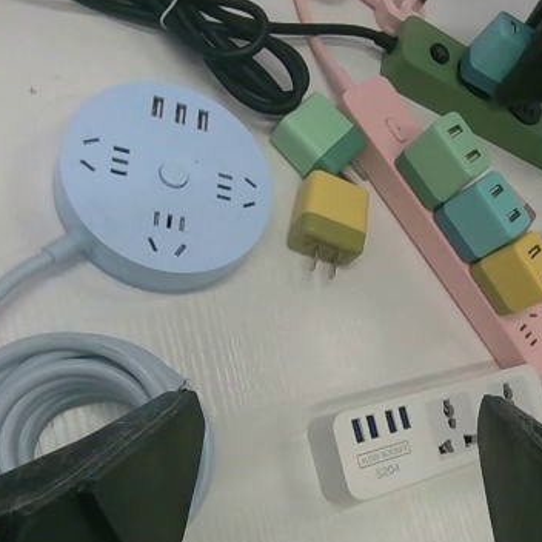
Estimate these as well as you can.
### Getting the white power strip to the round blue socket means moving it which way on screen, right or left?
Left.

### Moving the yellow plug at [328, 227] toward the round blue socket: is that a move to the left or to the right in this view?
Left.

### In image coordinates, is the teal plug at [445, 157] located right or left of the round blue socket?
Right.

